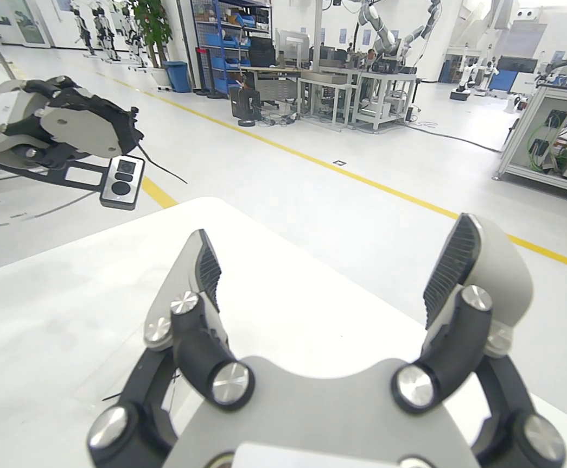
In the real scene, the spot at (122, 363) and the spot at (205, 111) are separated by four thousand four hundred thirty-nine millimetres, point to point.
Of the spot at (164, 11) and the spot at (135, 275), the one nearer the lens is the spot at (135, 275).
The z-distance from the camera to the spot at (122, 363) is three hundred seventy millimetres.
Between the spot at (243, 411) and the spot at (205, 111), the one lying at greater depth is the spot at (205, 111).
As the crow flies, the spot at (243, 411) to the spot at (164, 11) is six thousand two hundred ninety-one millimetres.
The estimated depth of the spot at (252, 365) from the camera is sixty-seven millimetres.
The spot at (82, 346) has a depth from the camera of three hundred ninety-three millimetres.
